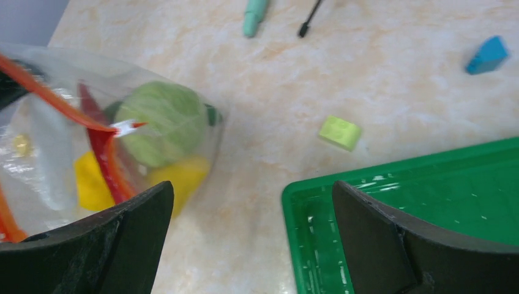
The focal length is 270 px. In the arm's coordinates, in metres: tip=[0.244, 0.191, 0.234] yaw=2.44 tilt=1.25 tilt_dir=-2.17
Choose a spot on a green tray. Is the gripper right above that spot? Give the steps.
Green tray: at (453, 187)
Spot straight below the gripper: (296, 217)
Gap right in the image ~ 0.181 m
Gap up in the image ~ 0.035 m
Image right, in the arm's axes = (cos(yaw), sin(yaw)) = (cos(2.44), sin(2.44)) = (-0.764, 0.645)
Image up, in the arm's axes = (-sin(yaw), cos(yaw)) = (-0.645, -0.764)
Move = gap right * image right + gap up * image up = 0.181 * (-0.764, 0.645) + 0.035 * (-0.645, -0.764) = (-0.161, 0.090) m
New position = tip + move = (0.244, 0.191) + (-0.161, 0.090) = (0.083, 0.281) m
Distance to move = sqrt((-0.161)**2 + 0.090**2) = 0.184 m
Lined up (within 0.02 m)? 0.184 >= 0.02, so no
